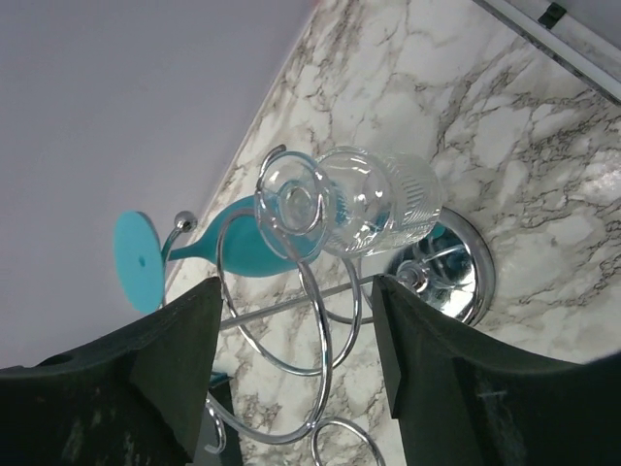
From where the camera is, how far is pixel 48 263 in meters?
0.566

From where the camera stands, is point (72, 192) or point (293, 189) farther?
point (72, 192)

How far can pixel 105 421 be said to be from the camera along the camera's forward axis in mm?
64

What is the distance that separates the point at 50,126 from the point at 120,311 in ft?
1.608

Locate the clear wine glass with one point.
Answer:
(353, 204)

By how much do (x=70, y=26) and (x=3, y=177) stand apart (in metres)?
0.192

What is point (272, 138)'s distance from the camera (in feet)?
1.772

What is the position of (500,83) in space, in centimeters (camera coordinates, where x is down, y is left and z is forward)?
(-13.7, -16.8, 33.9)

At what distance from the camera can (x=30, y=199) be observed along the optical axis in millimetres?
462

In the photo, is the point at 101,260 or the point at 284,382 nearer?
the point at 284,382

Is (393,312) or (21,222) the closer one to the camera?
(393,312)

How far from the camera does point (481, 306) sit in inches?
14.07

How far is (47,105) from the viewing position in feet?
1.267

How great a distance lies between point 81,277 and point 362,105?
0.536 metres

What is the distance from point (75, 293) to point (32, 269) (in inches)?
4.50

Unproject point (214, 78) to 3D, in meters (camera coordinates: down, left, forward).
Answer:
(-0.198, 0.124, 0.476)

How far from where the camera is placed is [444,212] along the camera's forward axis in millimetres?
374

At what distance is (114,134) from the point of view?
18.03 inches
